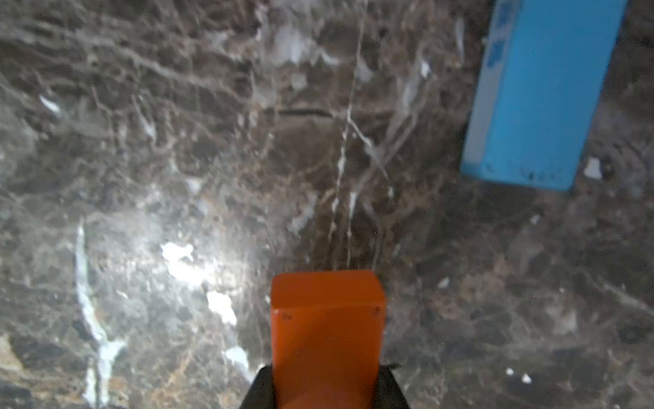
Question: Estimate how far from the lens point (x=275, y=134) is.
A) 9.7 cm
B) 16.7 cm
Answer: A

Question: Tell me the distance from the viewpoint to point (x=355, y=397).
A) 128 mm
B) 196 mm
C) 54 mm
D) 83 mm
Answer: D

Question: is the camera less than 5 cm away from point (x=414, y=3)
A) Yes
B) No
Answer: B

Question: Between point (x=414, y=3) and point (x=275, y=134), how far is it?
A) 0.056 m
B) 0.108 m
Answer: A

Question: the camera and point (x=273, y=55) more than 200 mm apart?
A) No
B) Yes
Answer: A

